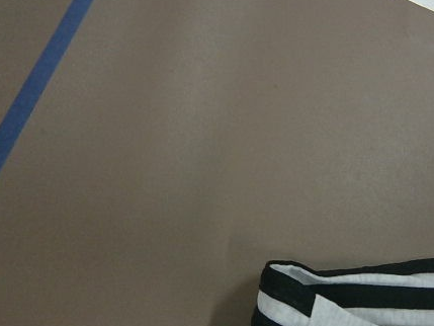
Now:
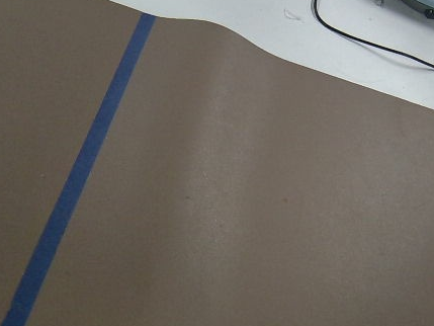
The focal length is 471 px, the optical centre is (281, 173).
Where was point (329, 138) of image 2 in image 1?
[327, 31]
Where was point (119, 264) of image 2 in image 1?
[97, 130]
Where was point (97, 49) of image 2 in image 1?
out of view
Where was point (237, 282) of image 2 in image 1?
[218, 160]
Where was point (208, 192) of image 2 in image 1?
[195, 71]
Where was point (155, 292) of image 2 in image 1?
[132, 160]
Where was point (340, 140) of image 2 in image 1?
[339, 34]
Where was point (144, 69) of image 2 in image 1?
out of view
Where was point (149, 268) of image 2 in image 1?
[127, 137]
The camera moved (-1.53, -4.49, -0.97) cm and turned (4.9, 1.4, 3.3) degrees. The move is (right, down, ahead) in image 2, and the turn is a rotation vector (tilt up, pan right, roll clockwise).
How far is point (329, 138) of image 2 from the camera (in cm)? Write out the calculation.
Same point in image 1: (327, 31)
Lens distortion: small
Corrected for the turn = (327, 31) rotated by (-4.9, -1.4, -3.3) degrees = (308, 72)
Parallax in y = 72 − 138 = -66 px
Pixels from centre = 72 − 173 = -101 px
Depth = (focal length × move down − pixels from centre × move ahead) / parallax = (471 × (-4.49) − (-101) × (-0.97)) / (-66) = (-2114.79 − 97.97) / (-66) = -2212.76 / (-66) = 33.5 cm
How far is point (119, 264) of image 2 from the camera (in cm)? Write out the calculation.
Same point in image 1: (97, 130)
Lens distortion: small
Corrected for the turn = (97, 130) rotated by (-4.9, -1.4, -3.3) degrees = (83, 181)
Parallax in y = 181 − 264 = -83 px
Pixels from centre = 181 − 173 = 8 px
Depth = (focal length × move down − pixels from centre × move ahead) / parallax = (471 × (-4.49) − 8 × (-0.97)) / (-83) = (-2114.79 − (-7.76)) / (-83) = -2107.03 / (-83) = 25.4 cm
